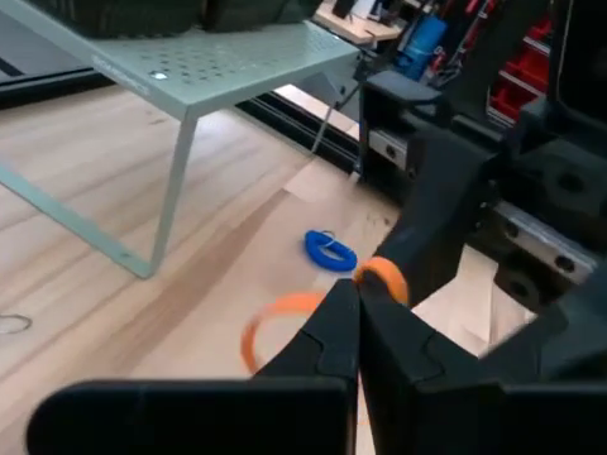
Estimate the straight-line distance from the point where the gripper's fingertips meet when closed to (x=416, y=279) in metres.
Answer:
0.031

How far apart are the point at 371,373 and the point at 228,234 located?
31.9 centimetres

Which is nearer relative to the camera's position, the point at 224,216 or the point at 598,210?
the point at 598,210

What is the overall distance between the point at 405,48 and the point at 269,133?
3108mm

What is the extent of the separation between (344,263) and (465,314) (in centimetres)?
14.7

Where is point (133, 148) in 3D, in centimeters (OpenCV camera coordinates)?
(-17.7, -8.2, 43.3)

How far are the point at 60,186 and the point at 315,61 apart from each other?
0.251 metres

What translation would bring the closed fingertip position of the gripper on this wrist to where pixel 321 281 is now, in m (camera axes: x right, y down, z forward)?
(0.003, 0.031, 0.280)

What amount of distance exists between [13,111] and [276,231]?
281 millimetres

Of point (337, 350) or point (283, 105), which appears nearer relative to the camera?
point (337, 350)

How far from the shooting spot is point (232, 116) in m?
0.564

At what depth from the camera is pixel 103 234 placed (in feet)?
1.093

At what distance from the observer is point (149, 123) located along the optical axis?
48.0 centimetres

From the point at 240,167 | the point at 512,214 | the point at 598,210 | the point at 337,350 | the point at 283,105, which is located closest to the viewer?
the point at 337,350

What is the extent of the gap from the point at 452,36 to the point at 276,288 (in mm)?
3550

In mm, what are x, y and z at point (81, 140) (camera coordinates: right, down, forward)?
(-219, -85, 411)

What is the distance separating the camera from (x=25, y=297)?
27.3cm

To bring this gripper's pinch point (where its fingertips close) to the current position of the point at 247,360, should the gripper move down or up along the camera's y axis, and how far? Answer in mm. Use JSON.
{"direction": "down", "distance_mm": 76}

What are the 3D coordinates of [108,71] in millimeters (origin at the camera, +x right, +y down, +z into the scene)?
(-111, -89, 237)

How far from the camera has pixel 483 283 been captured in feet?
1.604

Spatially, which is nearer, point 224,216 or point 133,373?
point 133,373

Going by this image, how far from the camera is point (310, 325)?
0.255 ft

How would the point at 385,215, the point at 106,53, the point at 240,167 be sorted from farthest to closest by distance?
the point at 385,215 → the point at 240,167 → the point at 106,53

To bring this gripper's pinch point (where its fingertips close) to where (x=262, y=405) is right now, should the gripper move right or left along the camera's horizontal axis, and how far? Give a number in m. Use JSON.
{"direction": "left", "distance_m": 0.018}

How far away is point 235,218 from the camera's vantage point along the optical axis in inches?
16.16

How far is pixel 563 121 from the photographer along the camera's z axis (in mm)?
130

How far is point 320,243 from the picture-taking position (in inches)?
16.47
